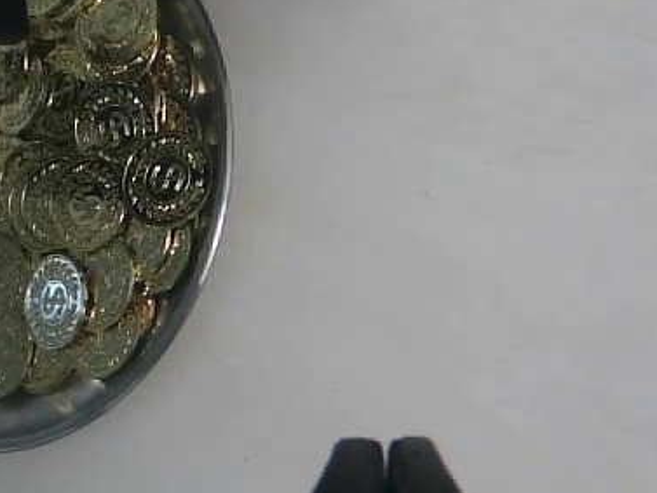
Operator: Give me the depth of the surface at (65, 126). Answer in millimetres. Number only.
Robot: 320
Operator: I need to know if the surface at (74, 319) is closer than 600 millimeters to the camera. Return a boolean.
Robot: true
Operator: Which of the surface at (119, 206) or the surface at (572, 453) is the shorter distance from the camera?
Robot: surface at (572, 453)
